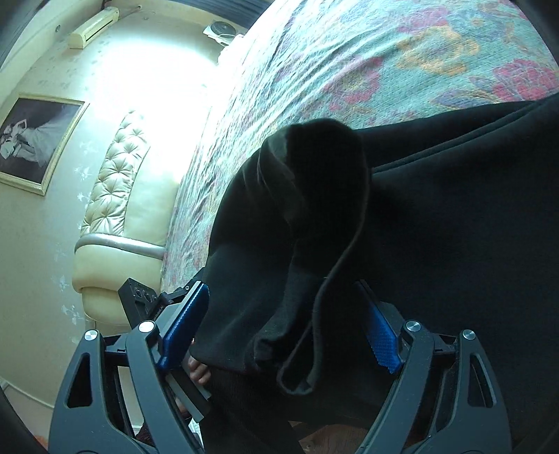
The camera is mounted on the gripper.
closer: the spot at pixel x=170, y=197 or the spot at pixel x=172, y=311: The spot at pixel x=172, y=311.
the spot at pixel x=291, y=86 distance from viewpoint: 27.5 centimetres.
direct distance the spot at pixel x=170, y=197–the spot at pixel x=356, y=53: 119.1 centimetres.
straight-line distance the spot at pixel x=411, y=317 to the spot at pixel x=172, y=311: 12.3 centimetres.
